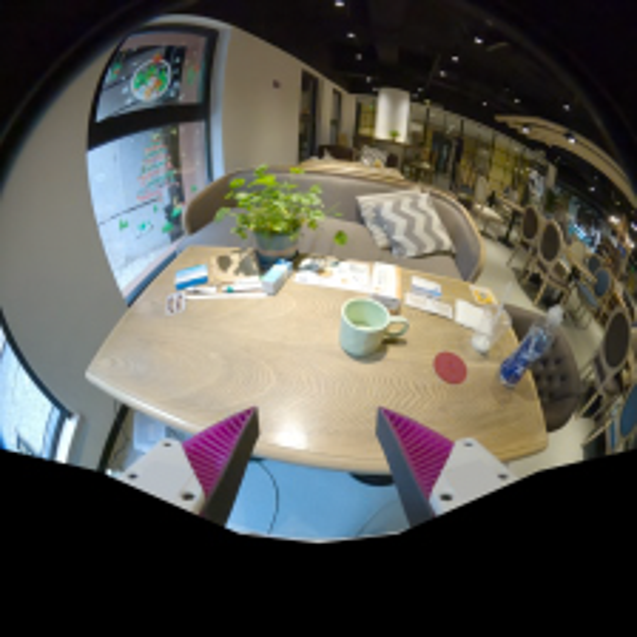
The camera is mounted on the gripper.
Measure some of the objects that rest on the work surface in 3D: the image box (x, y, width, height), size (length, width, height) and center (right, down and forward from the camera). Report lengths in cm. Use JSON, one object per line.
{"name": "light green mug", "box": [341, 299, 69, 59], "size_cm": [13.7, 11.1, 8.0], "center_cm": [10.6, 2.6, 51.7]}

